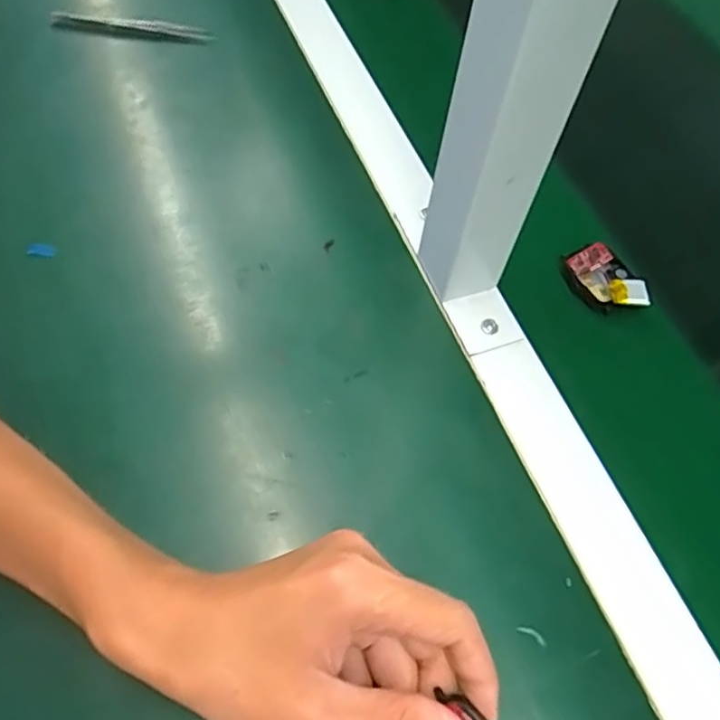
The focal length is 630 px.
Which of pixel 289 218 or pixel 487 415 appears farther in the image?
pixel 289 218

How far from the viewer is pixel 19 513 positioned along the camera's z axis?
262 mm

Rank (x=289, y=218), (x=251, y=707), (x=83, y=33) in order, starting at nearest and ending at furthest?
(x=251, y=707) → (x=289, y=218) → (x=83, y=33)

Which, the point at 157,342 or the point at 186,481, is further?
the point at 157,342

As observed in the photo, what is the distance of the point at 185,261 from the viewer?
402 millimetres

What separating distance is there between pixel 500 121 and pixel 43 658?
32.2 centimetres

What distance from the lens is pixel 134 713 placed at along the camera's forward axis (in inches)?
11.34

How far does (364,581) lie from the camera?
0.237 meters

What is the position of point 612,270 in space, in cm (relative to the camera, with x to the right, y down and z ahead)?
(16.6, -5.9, 41.8)

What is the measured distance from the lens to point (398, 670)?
26.6 centimetres

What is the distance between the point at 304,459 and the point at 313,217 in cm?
16.9

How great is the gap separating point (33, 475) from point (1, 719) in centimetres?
11.1

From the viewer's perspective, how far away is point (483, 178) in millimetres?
308

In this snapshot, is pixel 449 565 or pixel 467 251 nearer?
pixel 449 565

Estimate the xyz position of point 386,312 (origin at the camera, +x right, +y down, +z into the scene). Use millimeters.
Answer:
(16, -29, 392)

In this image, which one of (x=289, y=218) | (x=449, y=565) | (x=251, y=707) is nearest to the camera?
(x=251, y=707)

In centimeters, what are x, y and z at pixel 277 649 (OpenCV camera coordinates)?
(-3.1, 10.7, 23.4)

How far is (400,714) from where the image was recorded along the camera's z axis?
0.788ft

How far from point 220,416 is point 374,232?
0.156 meters

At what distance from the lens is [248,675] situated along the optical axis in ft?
0.761

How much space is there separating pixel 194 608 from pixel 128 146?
13.19 inches

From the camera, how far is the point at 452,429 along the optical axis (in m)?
0.362

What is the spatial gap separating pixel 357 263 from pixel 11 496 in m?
0.235
